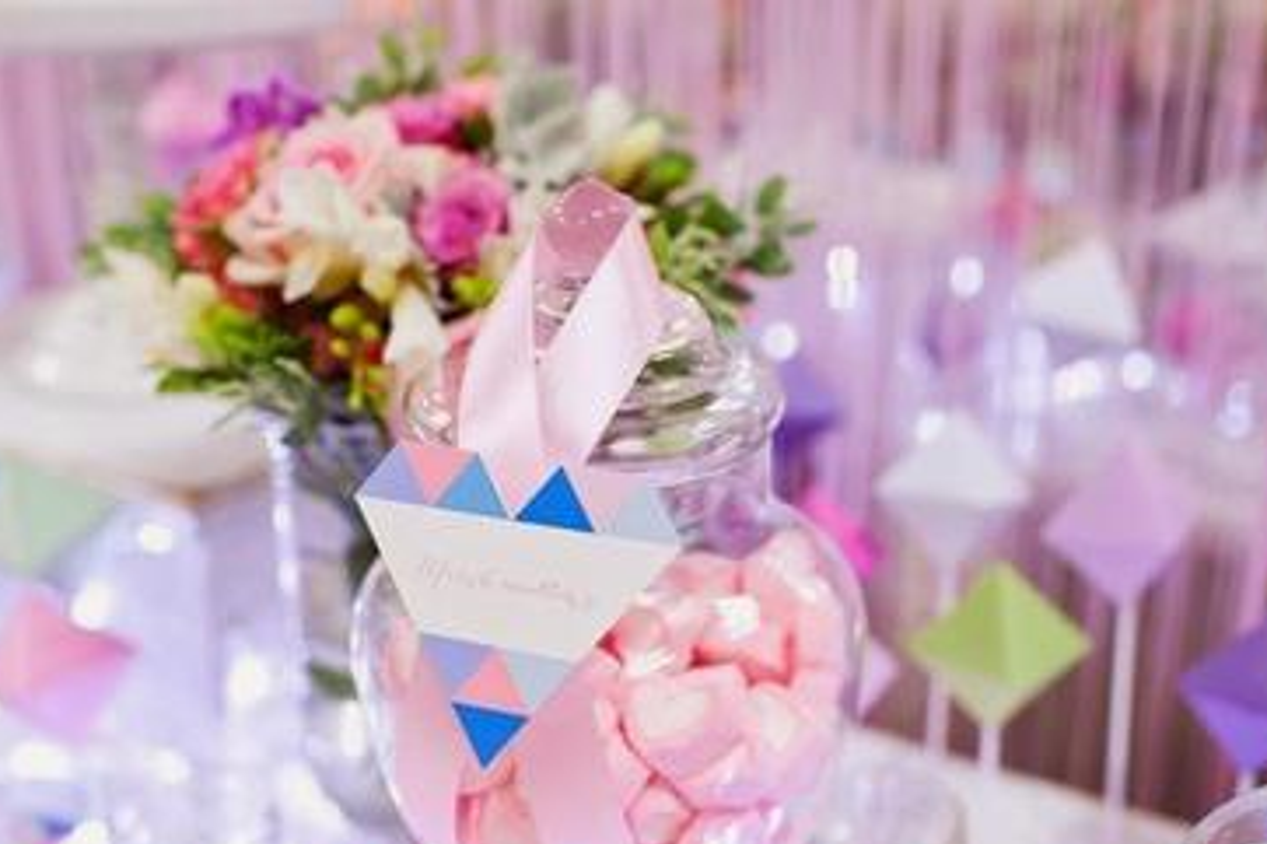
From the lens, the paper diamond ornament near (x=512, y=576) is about 0.790 metres away.
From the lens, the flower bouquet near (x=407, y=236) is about 0.931 metres away.
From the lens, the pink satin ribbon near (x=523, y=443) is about 0.802 metres away.
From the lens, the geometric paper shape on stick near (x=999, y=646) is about 1.033 metres away.
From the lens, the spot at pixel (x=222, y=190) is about 0.973 metres away.
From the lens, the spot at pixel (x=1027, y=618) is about 1.036 metres away.
